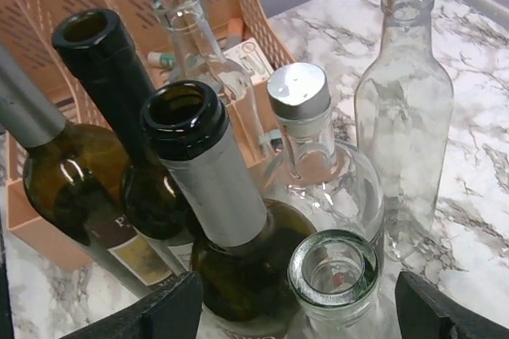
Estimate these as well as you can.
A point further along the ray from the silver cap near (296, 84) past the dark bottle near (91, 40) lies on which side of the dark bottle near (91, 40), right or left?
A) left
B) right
A)
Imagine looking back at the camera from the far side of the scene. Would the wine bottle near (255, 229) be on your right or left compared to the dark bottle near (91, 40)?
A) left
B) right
A)
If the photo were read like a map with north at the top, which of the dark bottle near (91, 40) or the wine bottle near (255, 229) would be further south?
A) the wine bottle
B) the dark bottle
A)
